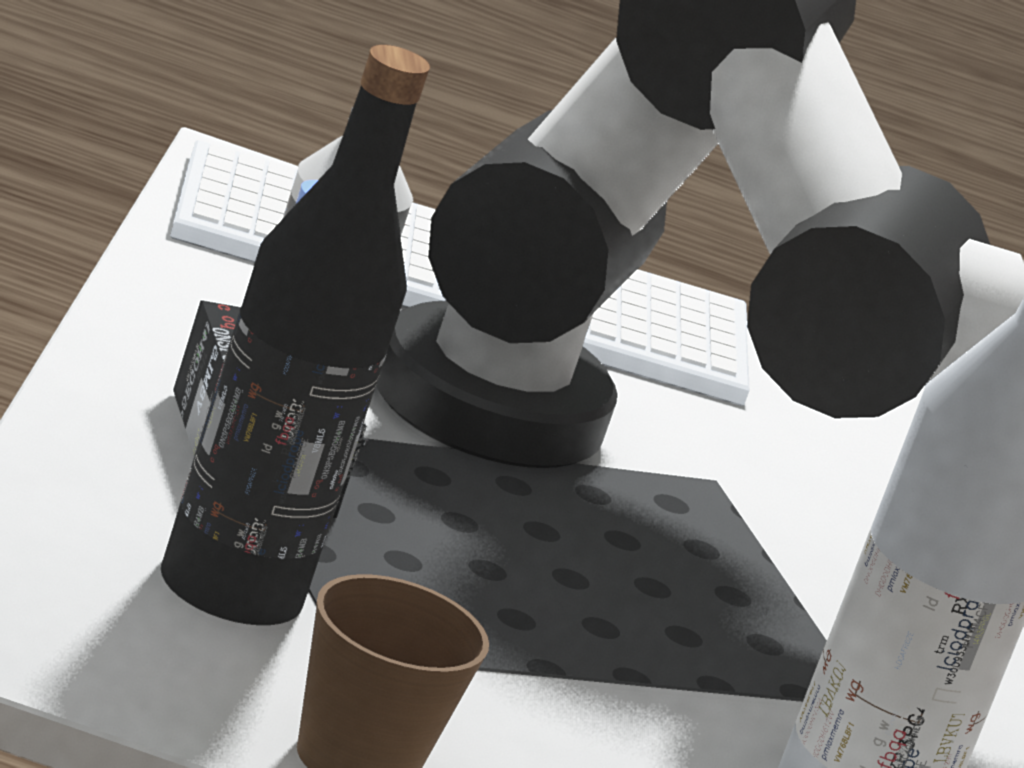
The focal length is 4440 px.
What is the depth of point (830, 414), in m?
2.306
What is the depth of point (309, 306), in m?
2.164
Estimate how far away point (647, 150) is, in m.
2.425
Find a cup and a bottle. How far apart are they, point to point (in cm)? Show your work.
Cup: pixel (384, 672), depth ≈ 208.2 cm
Bottle: pixel (300, 371), depth ≈ 217.8 cm
Difference across the image ≈ 14.8 cm
Depth difference = 217.8 - 208.2 = 9.6 cm
Distance = √(difference across the image² + depth difference²) = √(14.8² + 9.6²) = 17.6 cm
